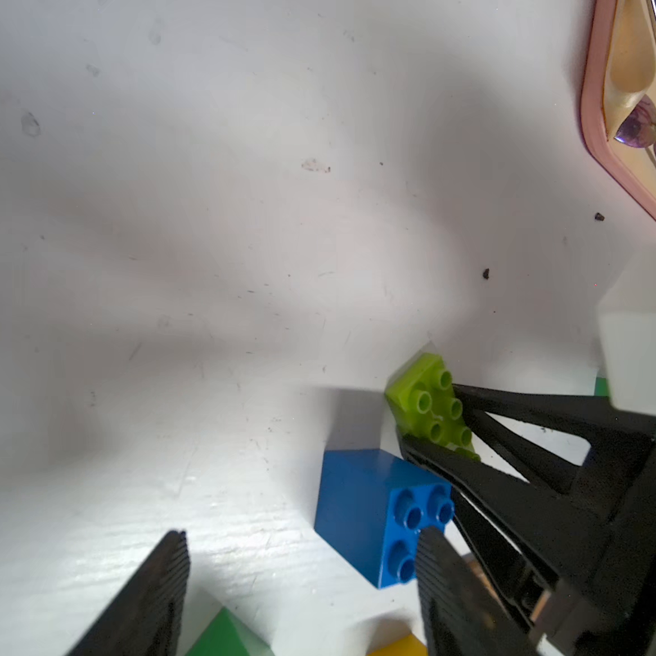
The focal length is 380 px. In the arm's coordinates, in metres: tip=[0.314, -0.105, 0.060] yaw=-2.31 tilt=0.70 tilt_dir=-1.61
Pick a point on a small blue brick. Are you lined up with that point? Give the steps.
Small blue brick: at (384, 498)
Spot straight below the gripper: (226, 476)
Offset right in the image ≈ 0.043 m
Offset up in the image ≈ -0.004 m
Image right, in the arm's axes = (cos(yaw), sin(yaw)) = (cos(-2.31), sin(-2.31)) = (-0.674, -0.739)
Image up, in the arm's axes = (-sin(yaw), cos(yaw)) = (0.739, -0.674)
Move = offset right * image right + offset up * image up = 0.043 * (-0.674, -0.739) + (-0.004) * (0.739, -0.674) = (-0.032, -0.029) m
Goal = tip + move = (0.314, -0.105) + (-0.032, -0.029) = (0.282, -0.134) m
Distance to move = sqrt((-0.032)^2 + (-0.029)^2) = 0.043 m
Lined up (within 0.02 m)? 0.043 >= 0.02, so no
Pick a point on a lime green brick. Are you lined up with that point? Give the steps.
Lime green brick: at (425, 409)
Spot straight below the gripper: (226, 476)
Offset right in the image ≈ 0.086 m
Offset up in the image ≈ 0.015 m
Image right, in the arm's axes = (cos(yaw), sin(yaw)) = (cos(-2.31), sin(-2.31)) = (-0.674, -0.739)
Image up, in the arm's axes = (-sin(yaw), cos(yaw)) = (0.739, -0.674)
Move = offset right * image right + offset up * image up = 0.086 * (-0.674, -0.739) + 0.015 * (0.739, -0.674) = (-0.047, -0.074) m
Goal = tip + move = (0.314, -0.105) + (-0.047, -0.074) = (0.267, -0.179) m
Distance to move = sqrt((-0.047)^2 + (-0.074)^2) = 0.088 m
Lined up (within 0.02 m)? 0.088 >= 0.02, so no
